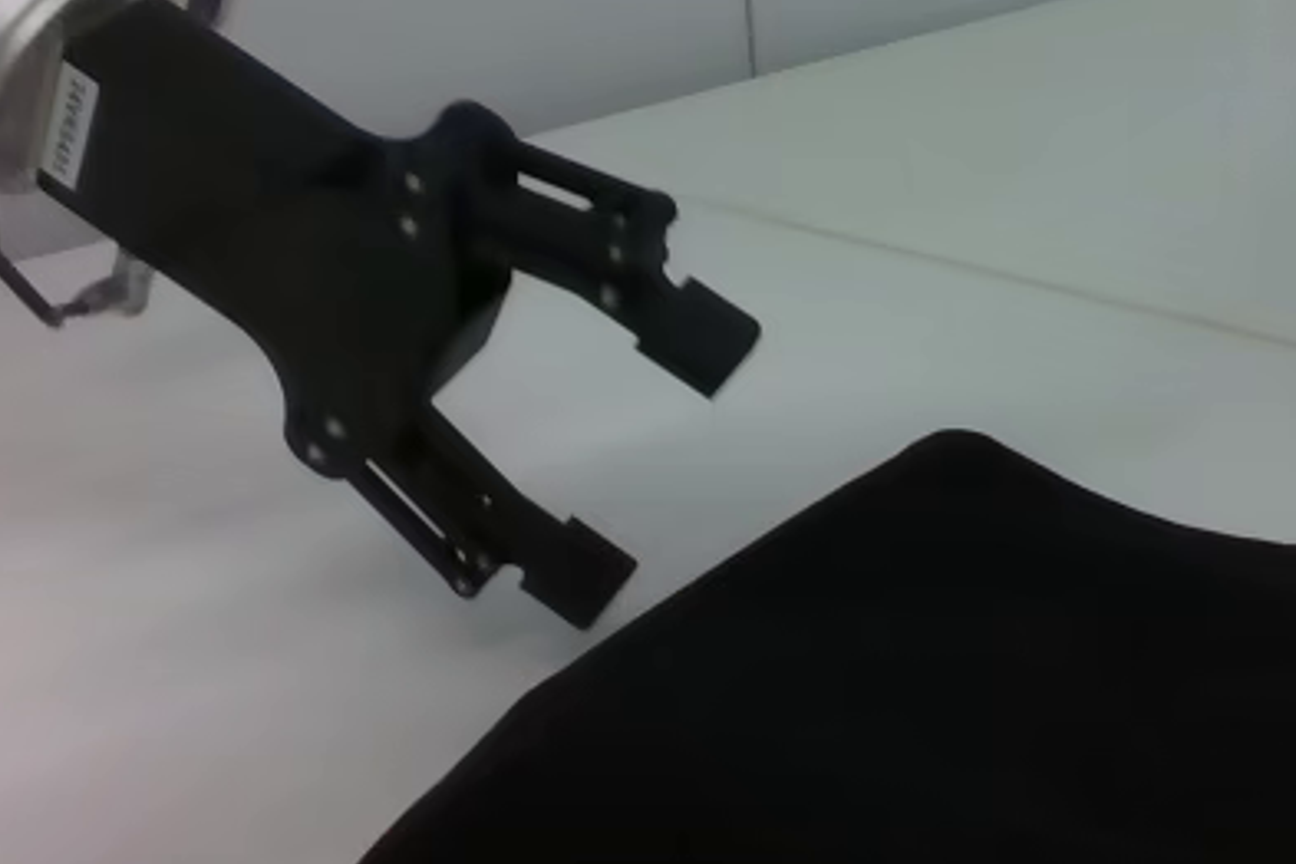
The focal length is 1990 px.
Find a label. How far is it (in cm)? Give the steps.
Position in the image: (74, 107)
Edges: (57, 179), (81, 73)
Size in the image = √((81 − 57)² + (179 − 73)²) = 109 px
Actual size ≈ 2.4 cm
Depth = focal length × actual size / size in the image = 1990 × 2.4 / 109 = 43.8 cm
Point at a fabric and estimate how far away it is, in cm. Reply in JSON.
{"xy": [974, 700], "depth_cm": 40.1}
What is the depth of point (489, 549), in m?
0.431
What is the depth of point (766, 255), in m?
0.729
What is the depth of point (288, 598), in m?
0.478
